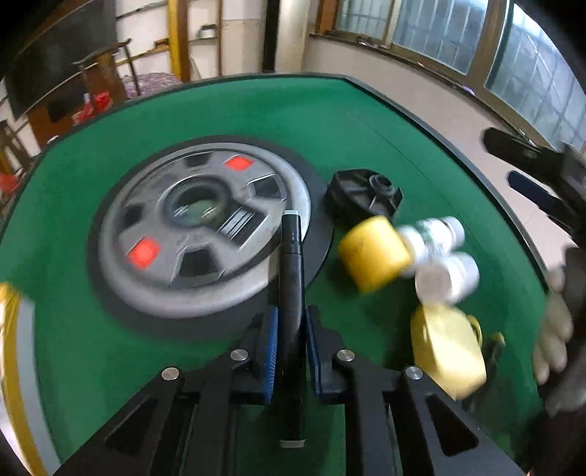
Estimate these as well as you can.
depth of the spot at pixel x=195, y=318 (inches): 5.7
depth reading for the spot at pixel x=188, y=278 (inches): 6.3
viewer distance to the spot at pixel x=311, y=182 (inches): 9.0
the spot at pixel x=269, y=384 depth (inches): 2.6
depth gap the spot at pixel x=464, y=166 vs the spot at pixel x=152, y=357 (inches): 6.9
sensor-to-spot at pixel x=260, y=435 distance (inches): 4.2
